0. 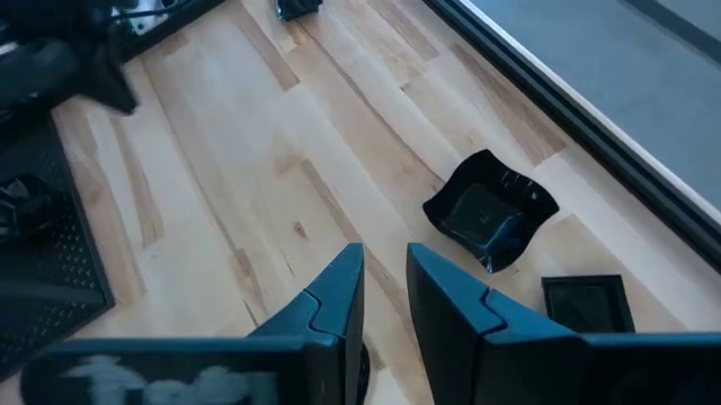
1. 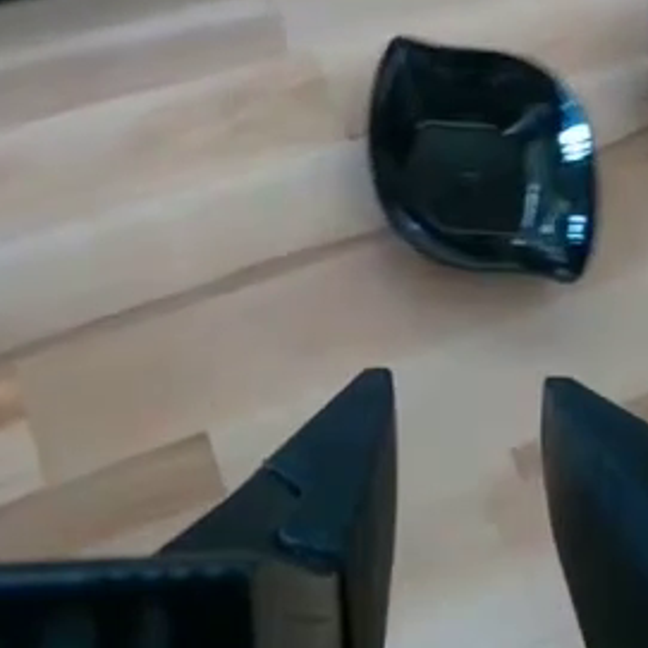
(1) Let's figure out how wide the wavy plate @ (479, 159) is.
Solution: 84 mm
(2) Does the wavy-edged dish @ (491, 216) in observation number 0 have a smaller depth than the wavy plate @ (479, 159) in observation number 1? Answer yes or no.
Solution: no
